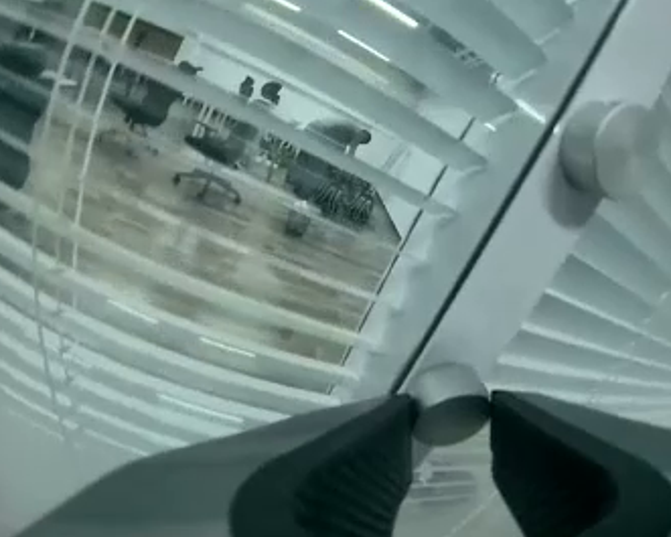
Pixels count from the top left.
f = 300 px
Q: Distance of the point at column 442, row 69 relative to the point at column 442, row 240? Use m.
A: 0.060m
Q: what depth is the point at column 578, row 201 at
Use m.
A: 0.072m
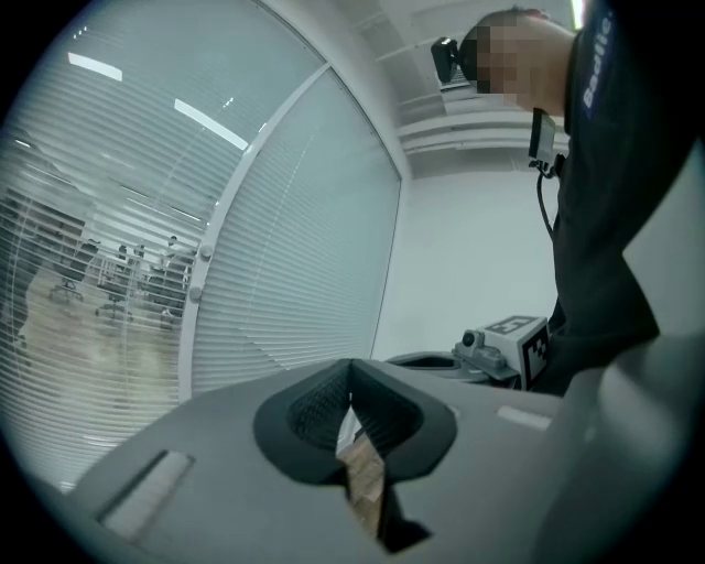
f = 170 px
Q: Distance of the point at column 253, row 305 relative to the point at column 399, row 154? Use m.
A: 1.473m
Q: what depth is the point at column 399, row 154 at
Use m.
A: 1.144m
